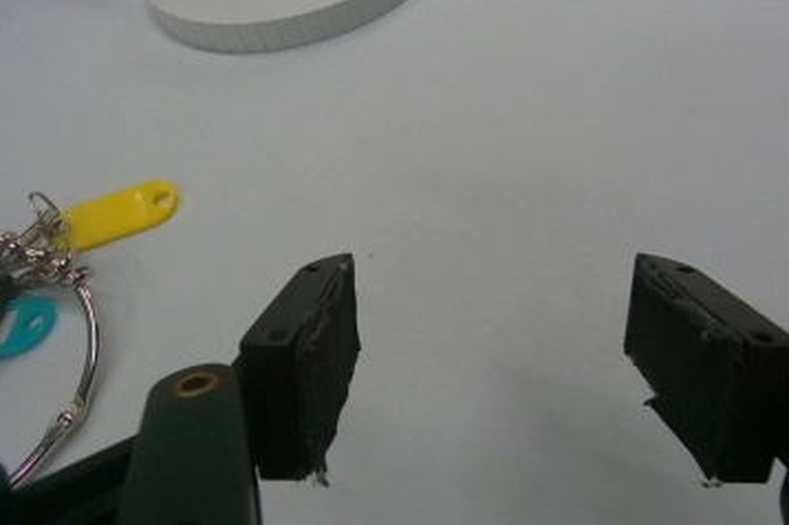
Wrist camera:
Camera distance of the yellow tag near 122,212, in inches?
7.3 in

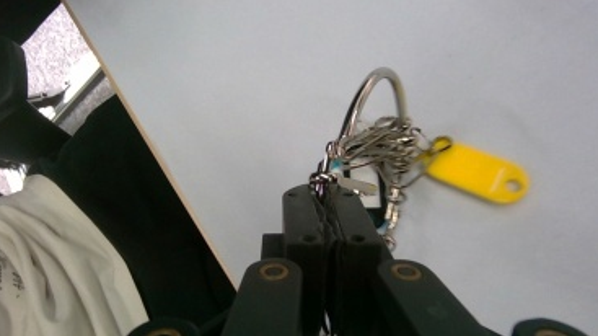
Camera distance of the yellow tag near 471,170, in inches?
6.8 in

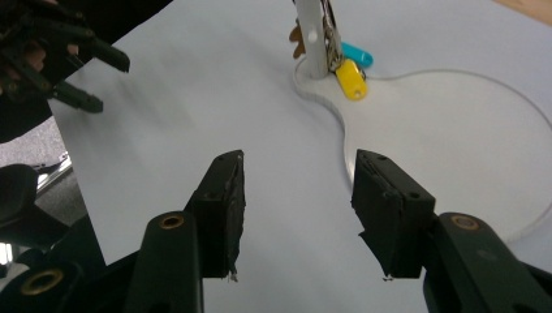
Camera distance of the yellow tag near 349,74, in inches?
11.3 in

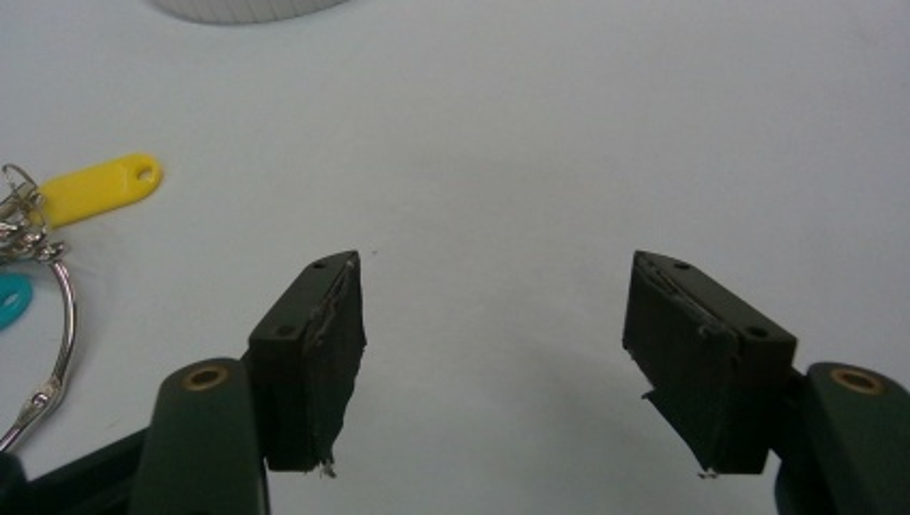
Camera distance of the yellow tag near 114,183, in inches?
6.9 in

